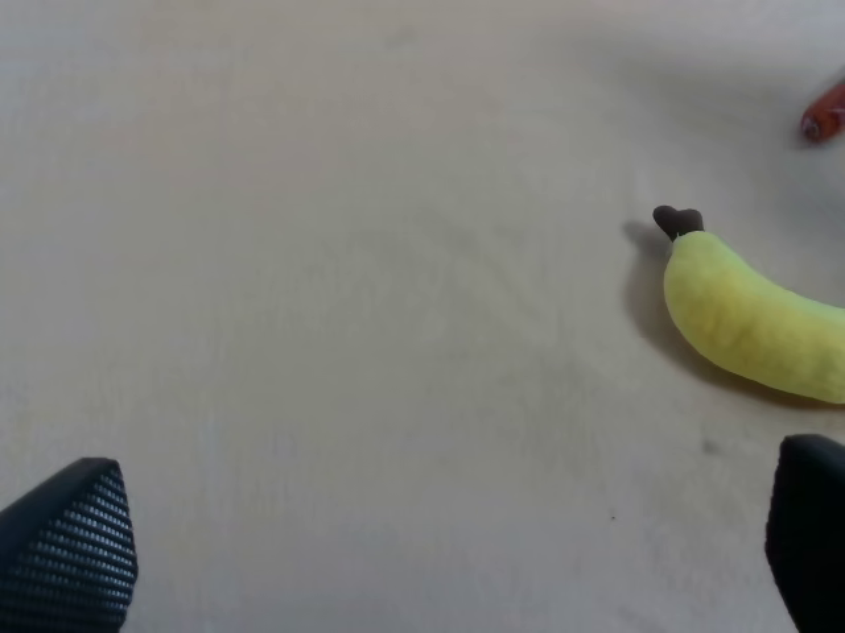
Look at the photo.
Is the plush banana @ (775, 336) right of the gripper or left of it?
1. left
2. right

2

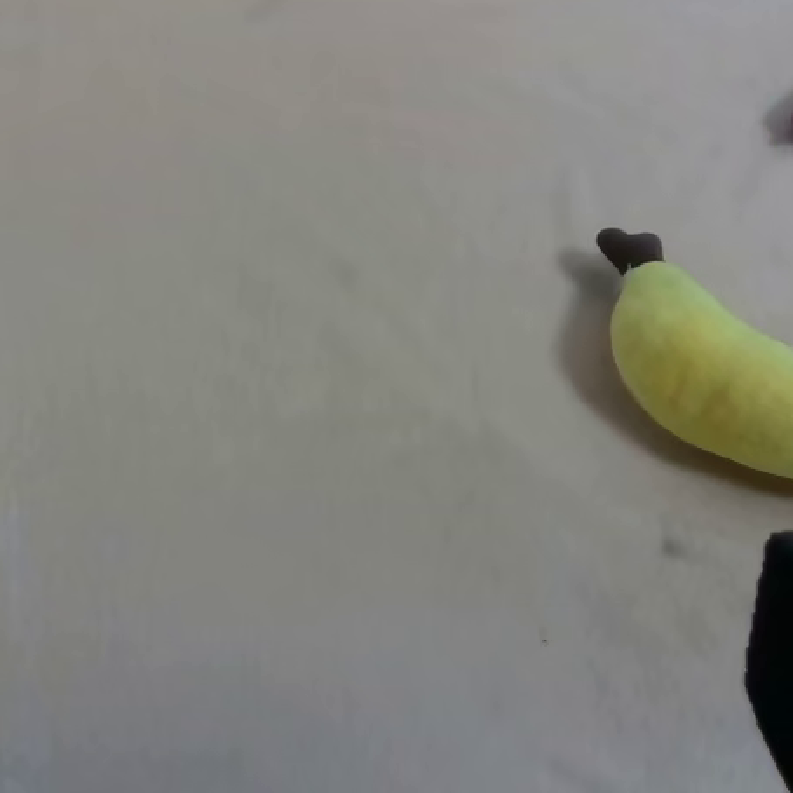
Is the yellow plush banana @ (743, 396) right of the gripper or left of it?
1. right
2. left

1

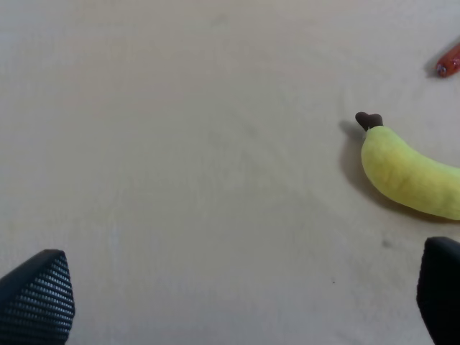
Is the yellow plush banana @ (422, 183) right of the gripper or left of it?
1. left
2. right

2

